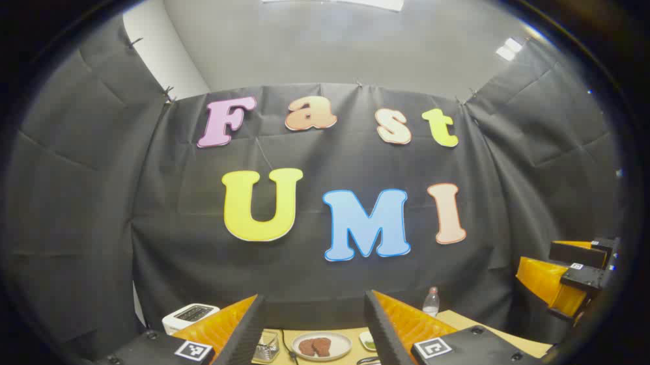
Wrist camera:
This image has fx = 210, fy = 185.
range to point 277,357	17.2 inches
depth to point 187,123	41.4 inches
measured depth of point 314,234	32.2 inches
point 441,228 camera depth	33.6 inches
